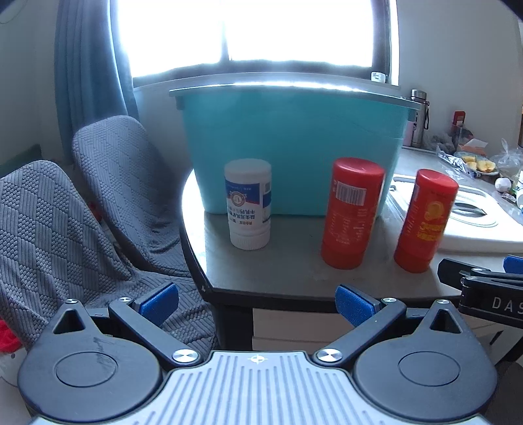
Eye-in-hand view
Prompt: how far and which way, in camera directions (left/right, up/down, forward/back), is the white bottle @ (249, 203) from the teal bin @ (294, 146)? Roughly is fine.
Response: 2 inches to the left, 3 inches down, 1 inch back

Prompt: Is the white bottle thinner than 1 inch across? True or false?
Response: False

